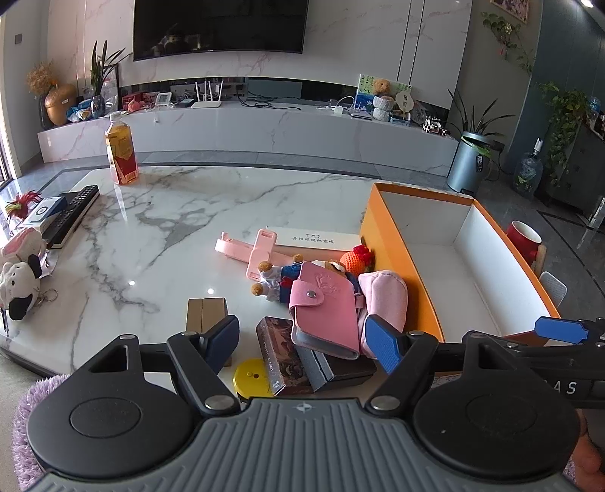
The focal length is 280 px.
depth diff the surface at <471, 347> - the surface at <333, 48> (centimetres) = -154.1
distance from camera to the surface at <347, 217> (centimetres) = 59.0
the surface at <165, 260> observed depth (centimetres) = 43.9
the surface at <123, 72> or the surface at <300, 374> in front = surface at <300, 374>
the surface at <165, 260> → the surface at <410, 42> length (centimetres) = 219.3
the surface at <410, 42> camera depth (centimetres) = 155.0
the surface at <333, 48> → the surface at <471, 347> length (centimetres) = 216.1
